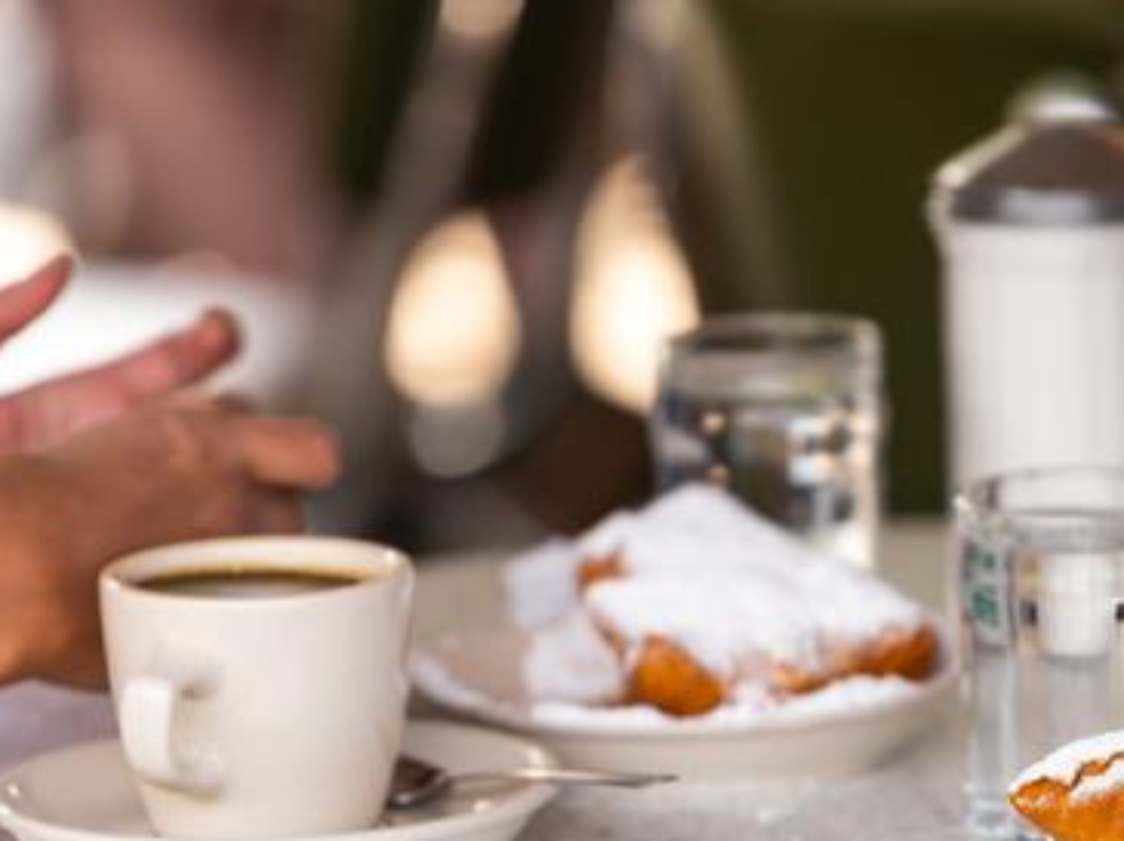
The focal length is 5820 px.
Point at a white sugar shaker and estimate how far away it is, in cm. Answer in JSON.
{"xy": [1070, 300], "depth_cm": 188.3}
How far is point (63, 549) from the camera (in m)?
1.598
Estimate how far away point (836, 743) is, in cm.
166.8
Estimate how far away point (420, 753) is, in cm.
164.2
